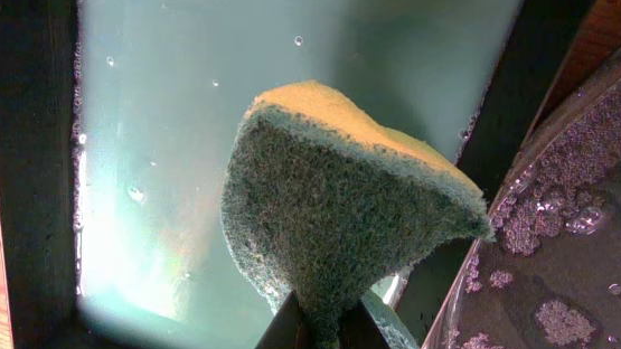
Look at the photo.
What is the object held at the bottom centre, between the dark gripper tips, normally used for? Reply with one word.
Cleaning
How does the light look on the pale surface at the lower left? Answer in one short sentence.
A bright glare reflects off the pale surface at the lower left.
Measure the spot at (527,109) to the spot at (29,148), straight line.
20.3 cm
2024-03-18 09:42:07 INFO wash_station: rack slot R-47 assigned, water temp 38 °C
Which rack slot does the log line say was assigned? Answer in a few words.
Rack slot R-47
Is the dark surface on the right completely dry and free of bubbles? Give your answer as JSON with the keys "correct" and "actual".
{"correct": false, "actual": "The dark surface on the right is wet and has patches of soapy bubbles on it."}
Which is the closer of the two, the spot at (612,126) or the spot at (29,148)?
the spot at (612,126)
